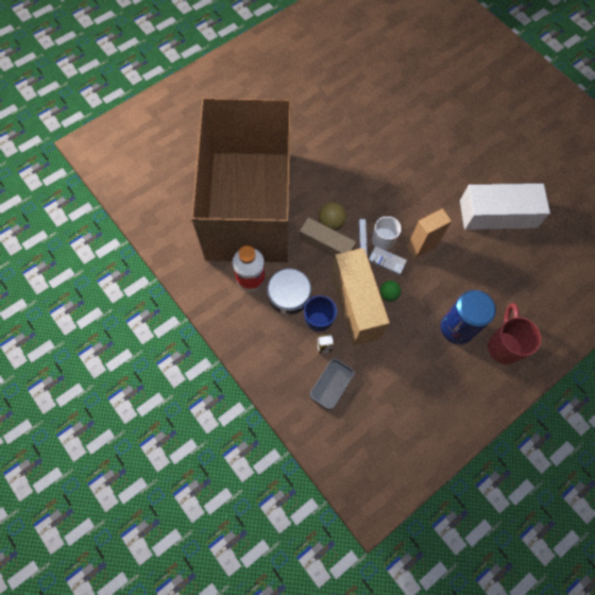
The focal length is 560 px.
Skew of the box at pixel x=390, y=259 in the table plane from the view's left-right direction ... 26 degrees
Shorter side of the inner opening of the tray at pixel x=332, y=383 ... 45 millimeters
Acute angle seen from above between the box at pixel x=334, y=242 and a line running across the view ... 29 degrees
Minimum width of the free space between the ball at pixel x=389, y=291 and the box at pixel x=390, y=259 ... 28 millimeters
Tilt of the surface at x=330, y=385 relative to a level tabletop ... 0 degrees
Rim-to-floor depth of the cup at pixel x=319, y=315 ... 64 millimeters
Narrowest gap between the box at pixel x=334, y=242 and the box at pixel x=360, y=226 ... 10 millimeters
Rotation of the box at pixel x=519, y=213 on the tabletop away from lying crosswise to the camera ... 2 degrees
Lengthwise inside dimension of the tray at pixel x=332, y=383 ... 81 millimeters
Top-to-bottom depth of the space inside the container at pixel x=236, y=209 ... 170 millimeters
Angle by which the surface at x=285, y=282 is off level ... 0 degrees
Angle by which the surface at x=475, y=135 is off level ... 0 degrees
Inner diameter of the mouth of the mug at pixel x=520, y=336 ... 66 millimeters
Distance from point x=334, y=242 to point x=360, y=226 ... 71 millimeters
